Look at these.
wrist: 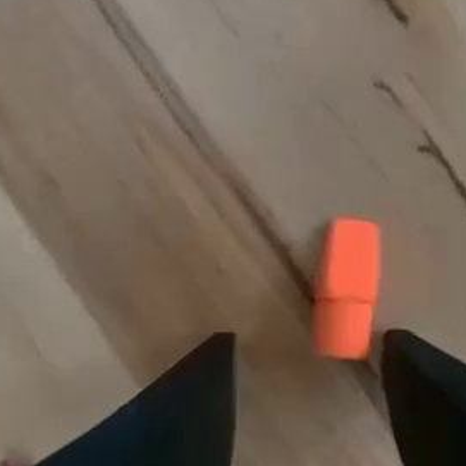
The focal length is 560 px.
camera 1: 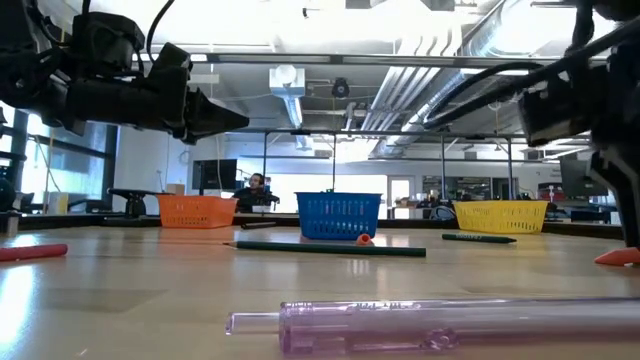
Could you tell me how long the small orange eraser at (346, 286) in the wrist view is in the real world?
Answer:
26 millimetres
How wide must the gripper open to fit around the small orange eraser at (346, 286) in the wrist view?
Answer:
12 millimetres
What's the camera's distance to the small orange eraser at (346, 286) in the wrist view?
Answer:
102 millimetres
